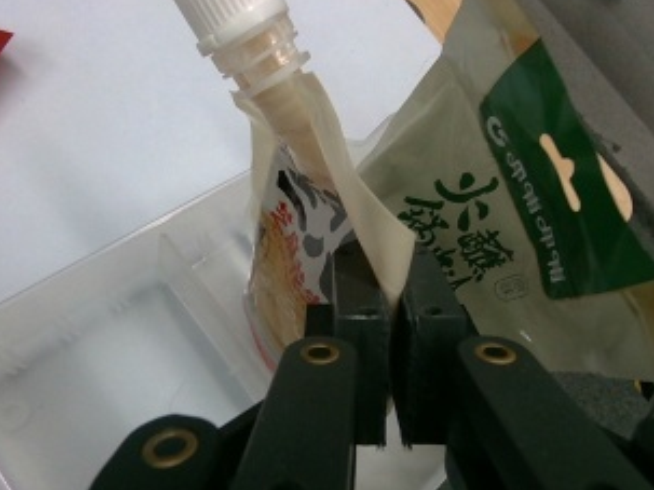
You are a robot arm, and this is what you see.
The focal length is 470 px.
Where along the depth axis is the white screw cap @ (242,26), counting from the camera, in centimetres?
8.7
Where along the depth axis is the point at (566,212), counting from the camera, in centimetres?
14.1
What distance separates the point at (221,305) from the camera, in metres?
0.249
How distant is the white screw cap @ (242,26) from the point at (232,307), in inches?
7.2
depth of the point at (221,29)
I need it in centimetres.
8.8
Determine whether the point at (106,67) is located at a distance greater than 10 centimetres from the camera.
Yes.
